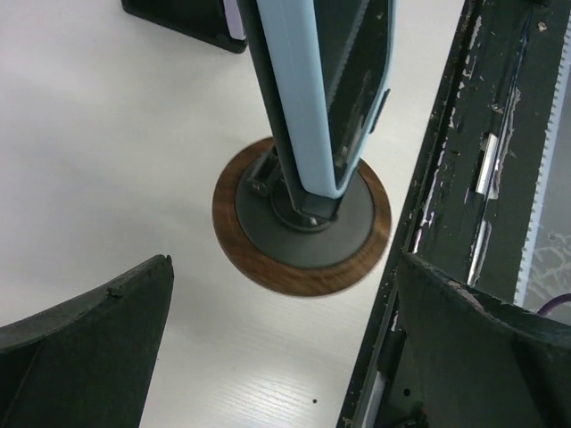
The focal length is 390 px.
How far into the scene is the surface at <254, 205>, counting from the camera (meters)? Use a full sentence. The depth of the surface at <254, 205> is 0.191m.
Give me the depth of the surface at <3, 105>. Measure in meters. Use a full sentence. Measured from the camera, the surface at <3, 105> is 0.304m away.
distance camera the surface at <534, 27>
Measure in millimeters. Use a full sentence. The camera sees the surface at <534, 27> at a depth of 442mm.
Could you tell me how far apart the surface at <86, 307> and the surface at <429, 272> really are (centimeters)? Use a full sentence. From the surface at <86, 307> to the surface at <429, 272> it is 9.7cm.
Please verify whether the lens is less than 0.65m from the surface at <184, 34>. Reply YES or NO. YES.
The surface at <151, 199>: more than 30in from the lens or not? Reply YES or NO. NO.
